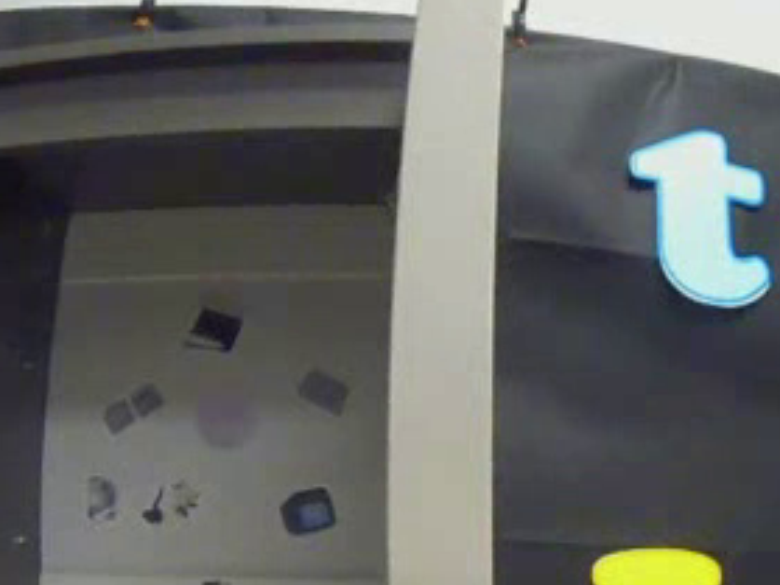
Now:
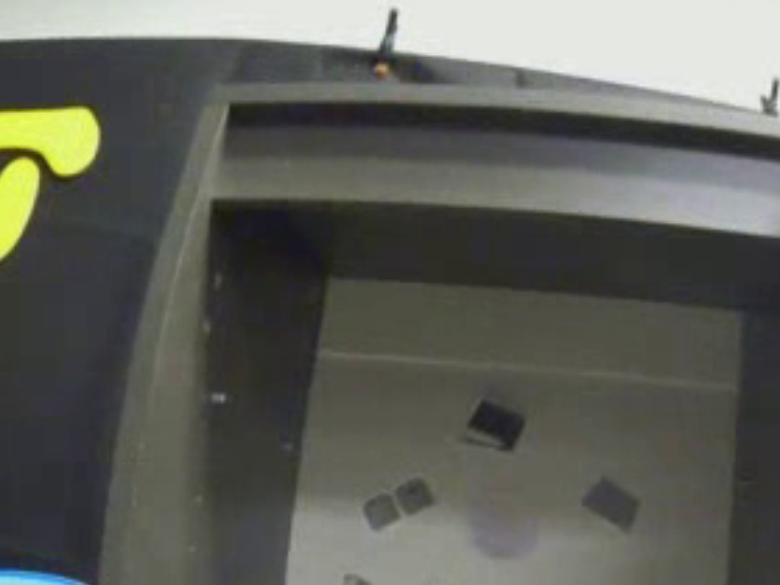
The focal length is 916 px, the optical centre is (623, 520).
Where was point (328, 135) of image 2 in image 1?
[27, 91]
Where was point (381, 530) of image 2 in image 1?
[119, 433]
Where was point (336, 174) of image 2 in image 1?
[33, 124]
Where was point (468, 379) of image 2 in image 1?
[191, 290]
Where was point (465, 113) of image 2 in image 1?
[143, 56]
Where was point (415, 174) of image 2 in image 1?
[101, 113]
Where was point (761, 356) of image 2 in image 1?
hidden
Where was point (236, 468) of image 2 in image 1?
out of view
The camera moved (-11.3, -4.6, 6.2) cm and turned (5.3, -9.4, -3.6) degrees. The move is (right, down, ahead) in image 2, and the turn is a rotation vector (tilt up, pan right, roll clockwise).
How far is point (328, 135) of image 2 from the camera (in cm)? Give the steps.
Same point in image 1: (27, 91)
Lens distortion: too large to triangulate
Estimated depth ≈ 45.2 cm
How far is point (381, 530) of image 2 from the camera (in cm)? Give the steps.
Same point in image 1: (119, 433)
Lens distortion: too large to triangulate
Estimated depth ≈ 69.2 cm
